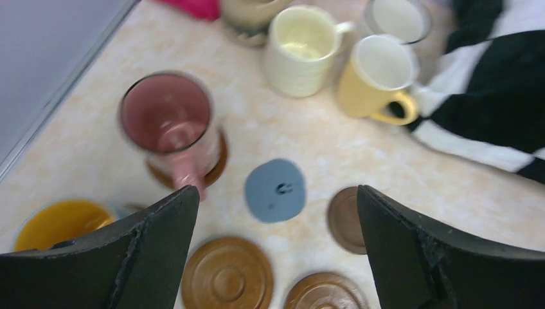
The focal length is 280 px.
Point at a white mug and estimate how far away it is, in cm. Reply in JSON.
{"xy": [307, 33], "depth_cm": 40.6}
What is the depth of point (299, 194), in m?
0.38
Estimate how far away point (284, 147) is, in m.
0.40
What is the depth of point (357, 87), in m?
0.35
